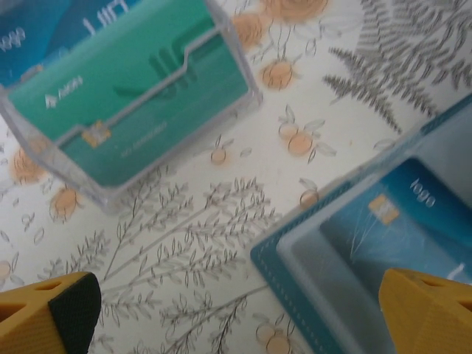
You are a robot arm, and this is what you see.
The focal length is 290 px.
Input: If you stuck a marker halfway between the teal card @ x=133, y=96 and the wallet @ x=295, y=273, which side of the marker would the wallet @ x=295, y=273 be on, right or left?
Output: Right
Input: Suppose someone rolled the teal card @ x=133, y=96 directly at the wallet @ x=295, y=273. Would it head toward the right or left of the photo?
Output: Right
